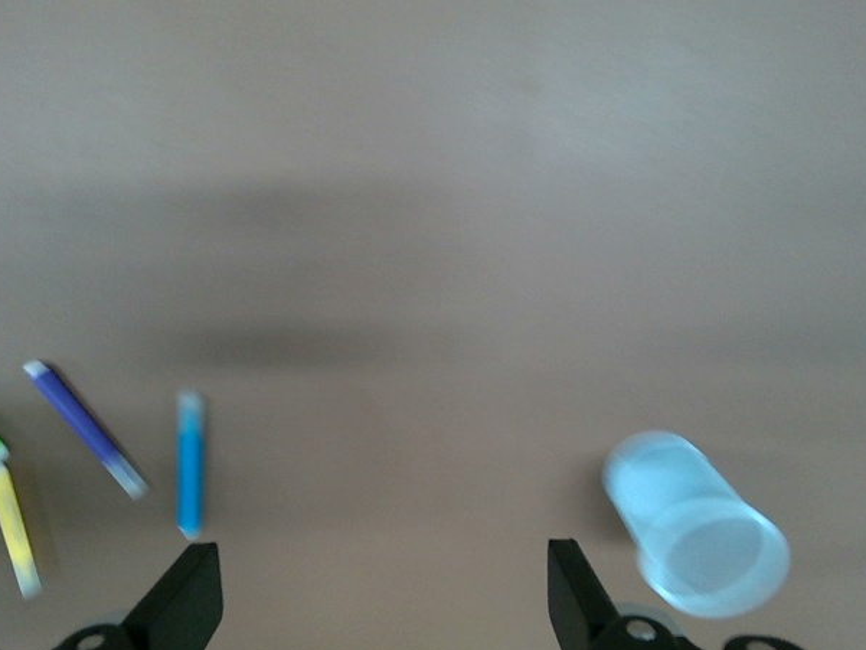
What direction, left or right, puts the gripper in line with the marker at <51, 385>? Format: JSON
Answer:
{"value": "left"}
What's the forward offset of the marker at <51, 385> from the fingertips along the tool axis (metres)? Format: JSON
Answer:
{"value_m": 0.286}
